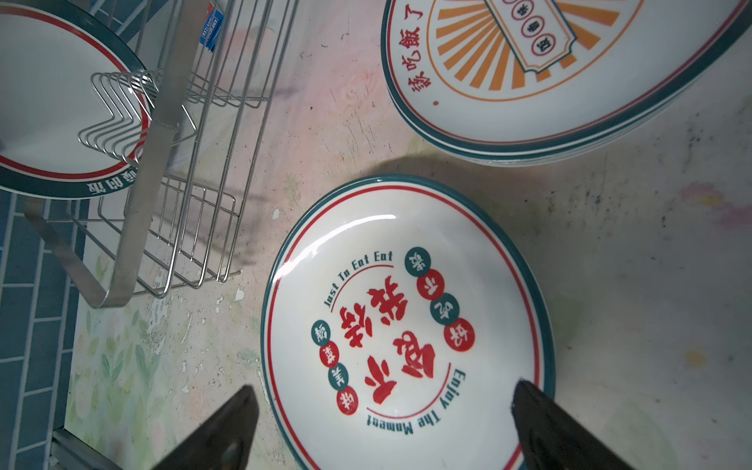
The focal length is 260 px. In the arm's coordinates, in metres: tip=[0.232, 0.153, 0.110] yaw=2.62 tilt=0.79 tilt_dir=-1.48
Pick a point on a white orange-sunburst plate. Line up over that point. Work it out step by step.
White orange-sunburst plate: at (499, 114)
Where the gripper would land: (445, 352)
Error right in the picture ≈ 0.042 m
Error up in the picture ≈ 0.126 m
Picture right, in the arm's axes = (cos(yaw), sin(yaw)) = (cos(2.62), sin(2.62)) = (-0.867, 0.498)
Picture up, in the arm's axes = (-sin(yaw), cos(yaw)) = (-0.498, -0.867)
Move = error right · picture right + error up · picture up = 0.042 · (-0.867, 0.498) + 0.126 · (-0.498, -0.867) = (-0.099, -0.088) m
New position = tip + move = (0.232, 0.153) + (-0.099, -0.088) = (0.133, 0.065) m
Length of the move = √((-0.099)² + (-0.088)²) = 0.132 m
Lined up before the move (within 0.02 m)? 0.132 ≥ 0.02, so no
